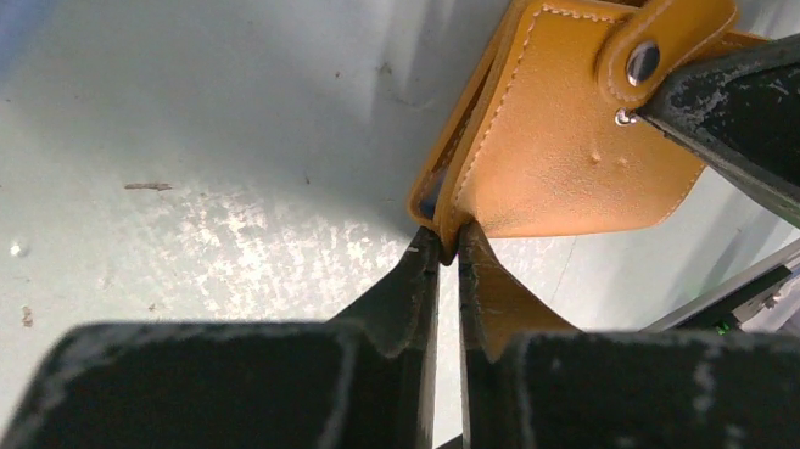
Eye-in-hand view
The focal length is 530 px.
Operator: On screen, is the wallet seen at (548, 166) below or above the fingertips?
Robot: above
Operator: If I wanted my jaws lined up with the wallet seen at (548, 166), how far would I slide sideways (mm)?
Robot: right by 26
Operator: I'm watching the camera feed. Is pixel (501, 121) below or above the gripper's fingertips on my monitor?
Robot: above
